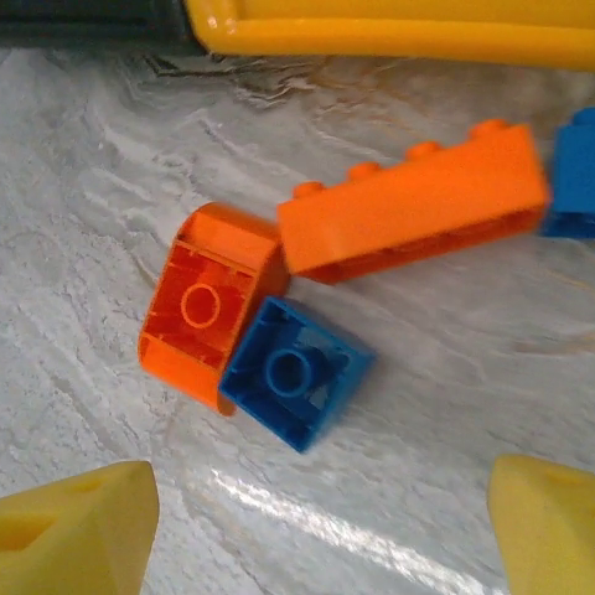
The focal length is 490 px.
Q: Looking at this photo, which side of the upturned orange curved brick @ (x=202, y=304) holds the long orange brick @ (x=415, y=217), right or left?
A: Right
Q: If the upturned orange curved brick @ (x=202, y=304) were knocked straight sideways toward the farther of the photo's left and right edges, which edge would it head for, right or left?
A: Right
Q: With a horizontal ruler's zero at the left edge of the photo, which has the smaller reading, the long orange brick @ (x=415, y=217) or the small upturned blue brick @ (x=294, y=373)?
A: The small upturned blue brick
